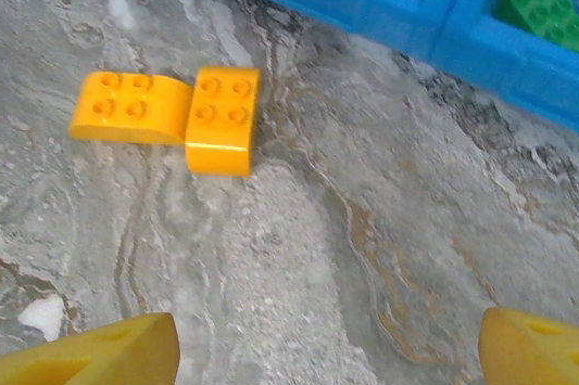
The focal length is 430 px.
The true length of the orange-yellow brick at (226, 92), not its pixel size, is 6 cm.
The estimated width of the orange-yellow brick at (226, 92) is 3 cm.
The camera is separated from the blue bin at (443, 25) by 20 cm.
